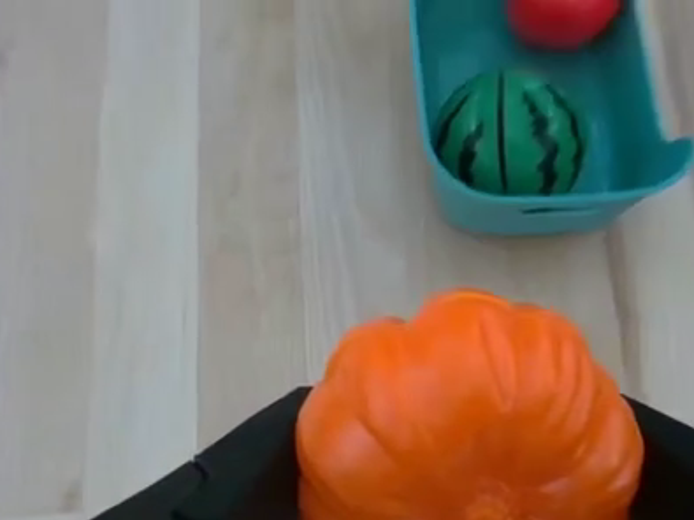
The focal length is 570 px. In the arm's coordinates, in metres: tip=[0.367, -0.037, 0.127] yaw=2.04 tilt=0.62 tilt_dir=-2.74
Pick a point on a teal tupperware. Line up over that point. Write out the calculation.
Teal tupperware: pixel (466, 44)
Spot straight below the gripper: (466, 420)
Offset right in the picture ≈ 0.022 m
Offset up in the picture ≈ 0.198 m
Picture right, in the arm's axes = (cos(yaw), sin(yaw)) = (cos(2.04), sin(2.04)) = (-0.452, 0.892)
Picture up, in the arm's axes = (-sin(yaw), cos(yaw)) = (-0.892, -0.452)
Move = offset right × picture right + offset up × picture up = 0.022 × (-0.452, 0.892) + 0.198 × (-0.892, -0.452) = (-0.187, -0.070) m
Target = tip + move = (0.367, -0.037) + (-0.187, -0.070) = (0.180, -0.107) m
Length of the move = √((-0.187)² + (-0.070)²) = 0.200 m
Already lined up (within 0.02 m)? 0.200 ≥ 0.02, so no
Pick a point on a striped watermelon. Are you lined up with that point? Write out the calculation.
Striped watermelon: pixel (508, 137)
Spot straight below the gripper: (466, 420)
Offset right in the picture ≈ 0.028 m
Offset up in the picture ≈ 0.111 m
Picture right, in the arm's axes = (cos(yaw), sin(yaw)) = (cos(2.04), sin(2.04)) = (-0.452, 0.892)
Picture up, in the arm's axes = (-sin(yaw), cos(yaw)) = (-0.892, -0.452)
Move = offset right × picture right + offset up × picture up = 0.028 × (-0.452, 0.892) + 0.111 × (-0.892, -0.452) = (-0.112, -0.025) m
Target = tip + move = (0.367, -0.037) + (-0.112, -0.025) = (0.255, -0.062) m
Length of the move = √((-0.112)² + (-0.025)²) = 0.115 m
Lined up (within 0.02 m)? 0.115 ≥ 0.02, so no
